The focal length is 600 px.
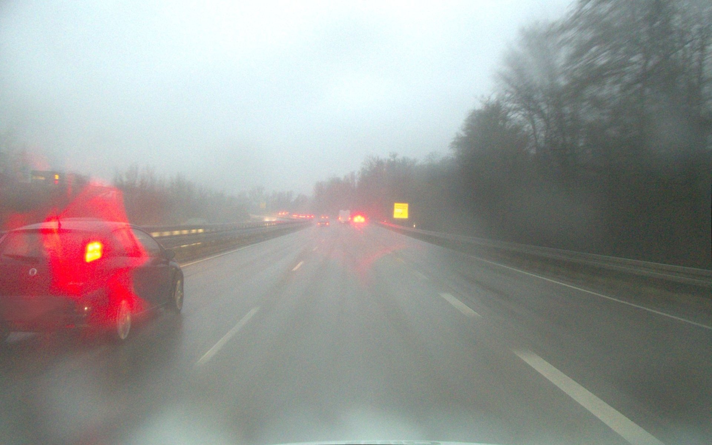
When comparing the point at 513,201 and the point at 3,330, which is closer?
the point at 3,330

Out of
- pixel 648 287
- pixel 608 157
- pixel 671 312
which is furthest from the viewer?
pixel 608 157

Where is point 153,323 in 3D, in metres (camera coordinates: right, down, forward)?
(-2.87, 1.38, 8.24)

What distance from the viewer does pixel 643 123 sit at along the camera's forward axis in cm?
1917

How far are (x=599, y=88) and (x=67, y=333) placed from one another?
801 inches

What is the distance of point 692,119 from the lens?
62.4 ft

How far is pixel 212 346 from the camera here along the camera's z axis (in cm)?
723

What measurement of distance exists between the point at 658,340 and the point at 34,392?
738 cm

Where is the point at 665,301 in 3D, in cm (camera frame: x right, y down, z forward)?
(626, 163, 1234)

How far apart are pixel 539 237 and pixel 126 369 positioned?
96.7ft

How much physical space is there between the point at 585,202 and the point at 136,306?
22.4 m

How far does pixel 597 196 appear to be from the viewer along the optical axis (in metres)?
24.2

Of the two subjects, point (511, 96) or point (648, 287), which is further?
point (511, 96)

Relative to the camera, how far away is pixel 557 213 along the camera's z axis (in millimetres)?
29322

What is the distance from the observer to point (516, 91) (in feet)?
89.5

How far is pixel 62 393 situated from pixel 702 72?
779 inches

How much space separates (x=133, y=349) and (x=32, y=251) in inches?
67.6

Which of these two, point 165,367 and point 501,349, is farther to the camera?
point 501,349

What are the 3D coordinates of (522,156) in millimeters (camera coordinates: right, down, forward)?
(8120, -3011, 30281)

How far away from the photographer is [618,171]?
22151 mm

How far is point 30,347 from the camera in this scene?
5332mm

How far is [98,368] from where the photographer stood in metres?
6.10

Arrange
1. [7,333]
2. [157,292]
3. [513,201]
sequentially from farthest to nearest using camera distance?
[513,201] > [157,292] > [7,333]
